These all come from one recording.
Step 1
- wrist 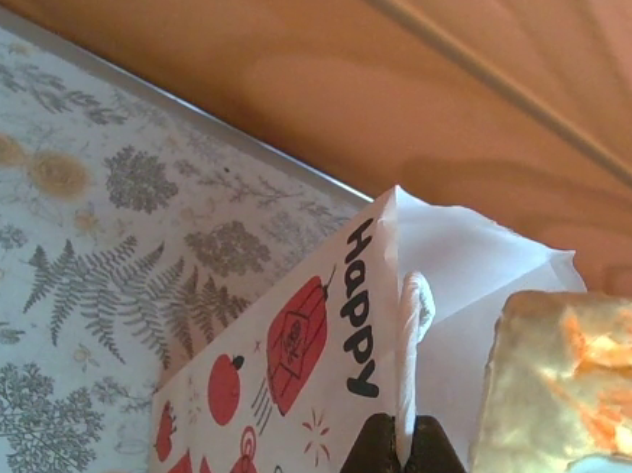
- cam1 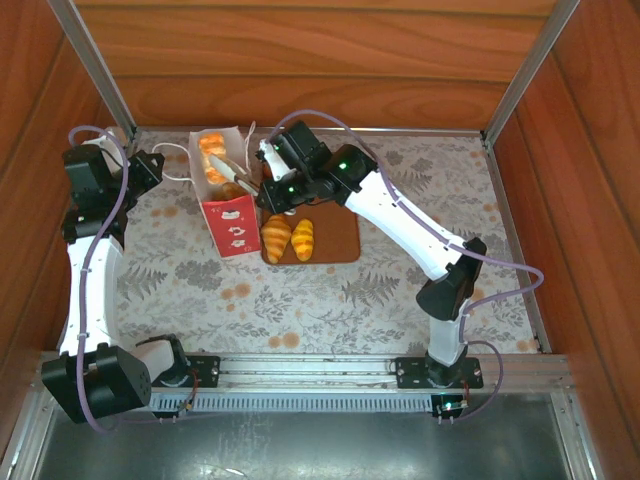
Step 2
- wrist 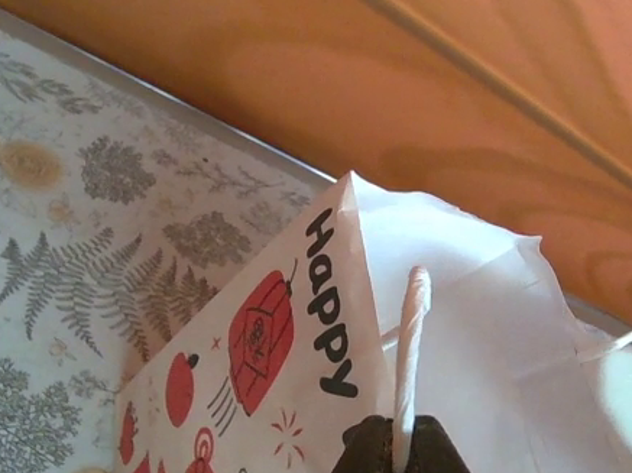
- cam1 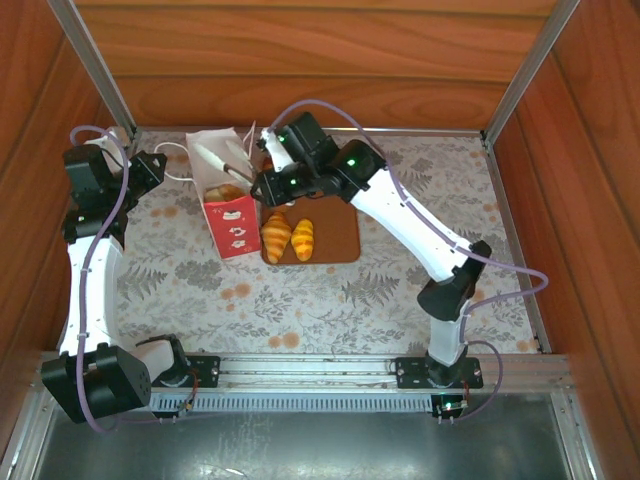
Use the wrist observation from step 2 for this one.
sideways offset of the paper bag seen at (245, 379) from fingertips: left by 6cm
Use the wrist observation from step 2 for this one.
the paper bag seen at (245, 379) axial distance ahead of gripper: 10cm
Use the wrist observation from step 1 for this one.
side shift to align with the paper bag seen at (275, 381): left by 5cm
